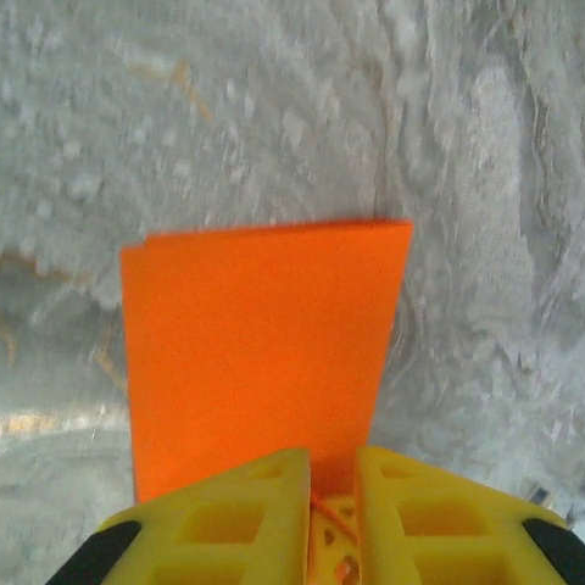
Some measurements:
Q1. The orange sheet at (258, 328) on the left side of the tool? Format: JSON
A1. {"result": true}

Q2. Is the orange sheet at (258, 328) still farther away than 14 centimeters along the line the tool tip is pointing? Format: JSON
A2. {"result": false}

